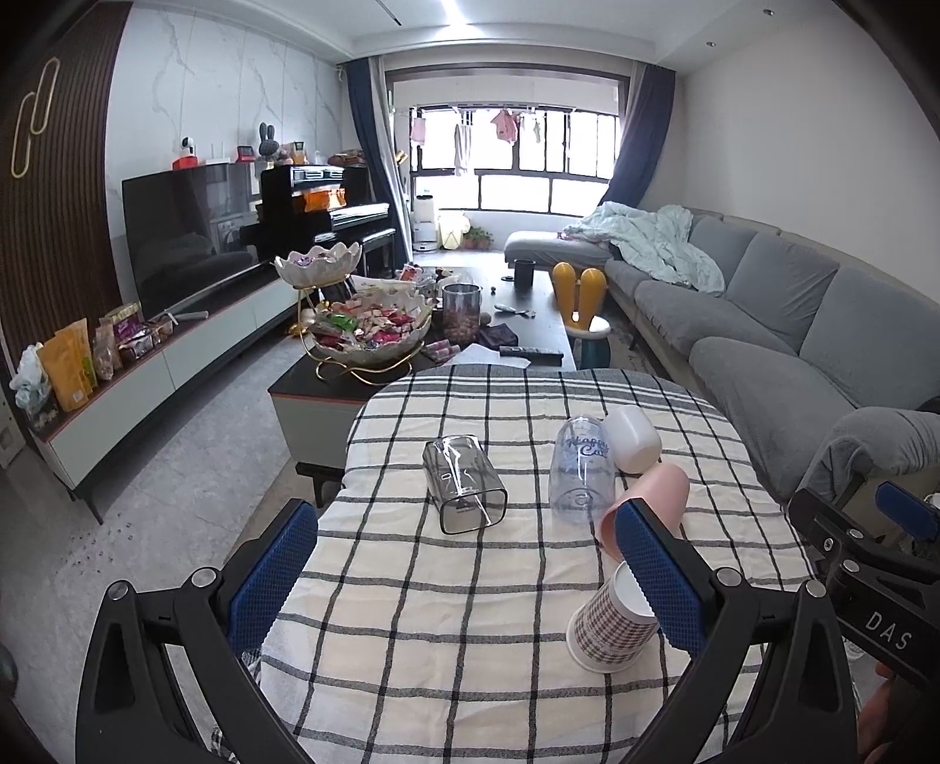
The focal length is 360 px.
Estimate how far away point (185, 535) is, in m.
0.83
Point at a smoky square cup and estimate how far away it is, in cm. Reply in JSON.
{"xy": [465, 482], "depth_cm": 34.2}
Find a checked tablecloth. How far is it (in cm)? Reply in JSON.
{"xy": [447, 659], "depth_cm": 24.0}
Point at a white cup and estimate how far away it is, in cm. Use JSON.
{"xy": [632, 438], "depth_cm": 40.5}
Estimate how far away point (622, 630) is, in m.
0.19
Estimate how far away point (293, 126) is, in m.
2.09
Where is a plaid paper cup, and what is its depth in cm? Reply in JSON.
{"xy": [611, 629], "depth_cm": 20.1}
